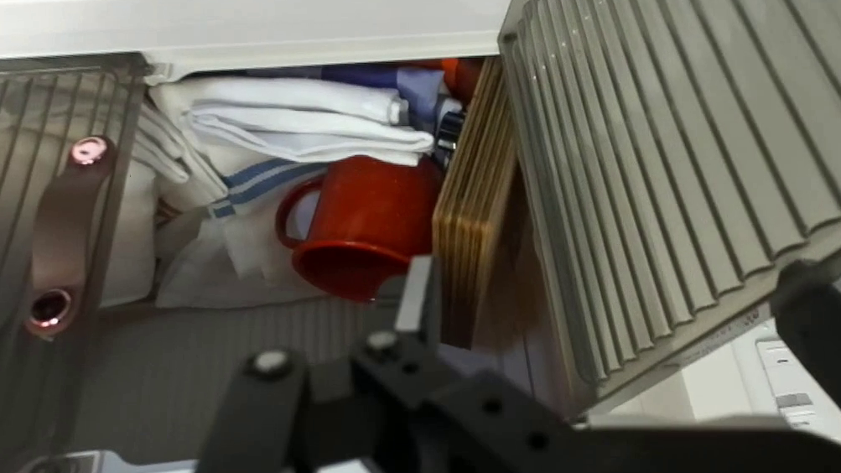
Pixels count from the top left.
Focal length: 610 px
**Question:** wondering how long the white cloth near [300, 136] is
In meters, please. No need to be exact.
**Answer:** My estimate is 0.13 m.

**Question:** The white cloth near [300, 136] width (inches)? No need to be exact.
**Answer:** 1 in or so.

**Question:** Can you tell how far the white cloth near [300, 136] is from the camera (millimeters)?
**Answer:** Looks like 339 mm.

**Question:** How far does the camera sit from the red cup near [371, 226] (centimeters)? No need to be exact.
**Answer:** It's roughly 35 cm from the lens.

